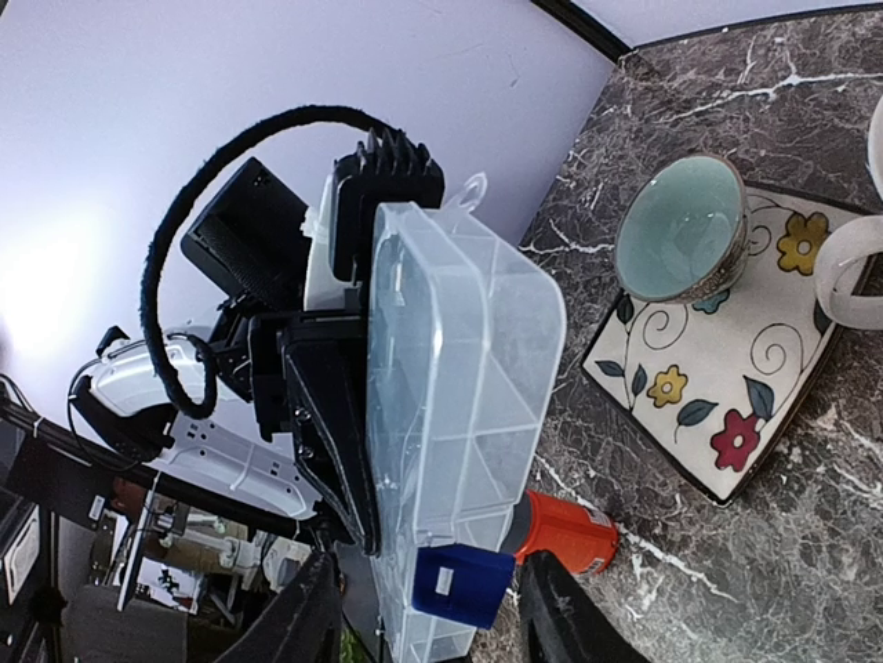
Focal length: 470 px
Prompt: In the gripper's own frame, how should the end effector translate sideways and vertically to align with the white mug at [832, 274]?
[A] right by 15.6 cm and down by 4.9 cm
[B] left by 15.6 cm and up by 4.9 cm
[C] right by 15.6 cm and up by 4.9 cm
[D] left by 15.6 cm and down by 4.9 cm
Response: C

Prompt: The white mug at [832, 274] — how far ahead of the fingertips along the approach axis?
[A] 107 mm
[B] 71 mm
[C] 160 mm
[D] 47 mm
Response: B

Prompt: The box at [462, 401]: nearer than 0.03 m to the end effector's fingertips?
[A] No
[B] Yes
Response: A

